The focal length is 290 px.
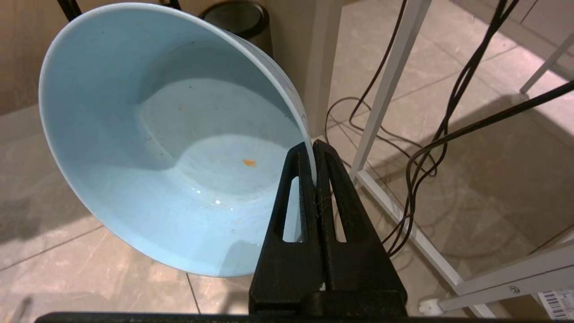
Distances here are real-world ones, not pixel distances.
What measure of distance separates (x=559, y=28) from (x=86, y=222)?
177.9cm

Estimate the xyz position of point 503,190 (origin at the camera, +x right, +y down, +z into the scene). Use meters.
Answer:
(0.636, 0.081, 0.856)

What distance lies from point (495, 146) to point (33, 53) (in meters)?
1.90

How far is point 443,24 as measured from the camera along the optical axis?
4.213 ft

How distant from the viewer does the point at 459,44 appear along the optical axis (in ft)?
3.98

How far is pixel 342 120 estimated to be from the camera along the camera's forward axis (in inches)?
39.27

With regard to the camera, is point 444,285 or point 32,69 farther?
point 32,69

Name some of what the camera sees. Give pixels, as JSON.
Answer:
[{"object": "pale blue dish", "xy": [170, 134]}]

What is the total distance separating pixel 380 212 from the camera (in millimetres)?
815

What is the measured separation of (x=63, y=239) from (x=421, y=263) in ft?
3.18

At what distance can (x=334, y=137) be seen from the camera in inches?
37.85

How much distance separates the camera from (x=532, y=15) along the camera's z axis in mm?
1147

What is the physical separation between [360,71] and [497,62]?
1.869ft

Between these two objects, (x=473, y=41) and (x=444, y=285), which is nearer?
(x=444, y=285)

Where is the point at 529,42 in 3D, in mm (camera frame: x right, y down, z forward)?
(996, -505, 1194)

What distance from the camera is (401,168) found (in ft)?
2.93

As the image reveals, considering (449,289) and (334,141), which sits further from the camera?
(334,141)

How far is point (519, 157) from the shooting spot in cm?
92.0
